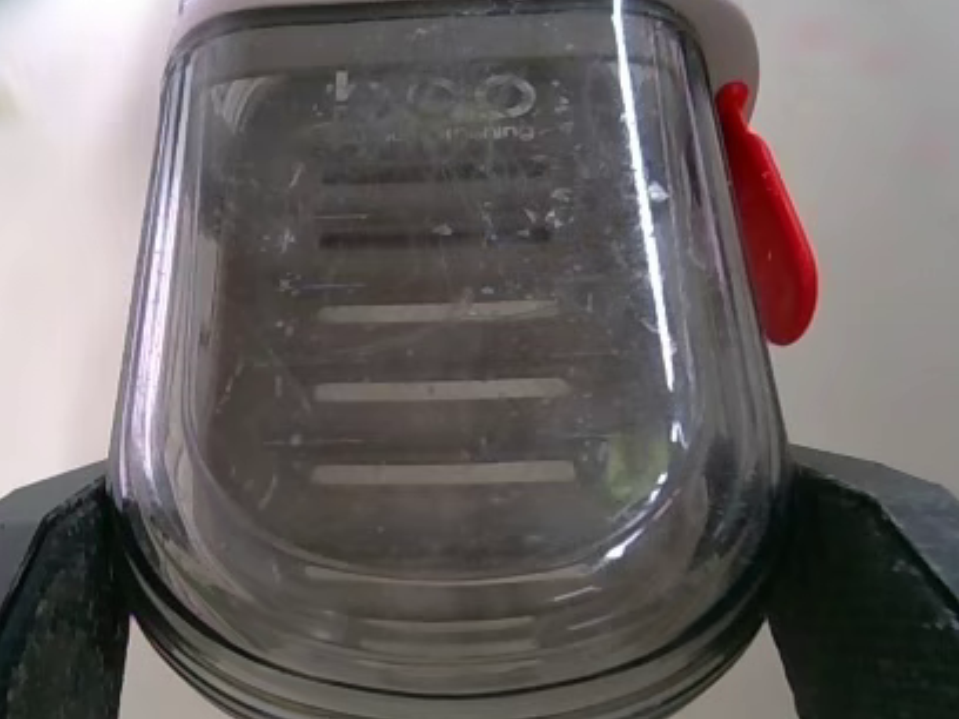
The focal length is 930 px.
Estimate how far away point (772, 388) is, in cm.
8.9
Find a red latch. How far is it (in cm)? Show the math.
Location: (779, 254)
Endpoints: (746, 87), (796, 336)
Span in the image = √((796 − 746)² + (336 − 87)²) = 254 px
Real span ≈ 3.0 cm
Depth = focal length × real span / span in the image = 930 × 3.0 / 254 = 11.0 cm
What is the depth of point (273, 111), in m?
0.098
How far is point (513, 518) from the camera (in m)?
0.079
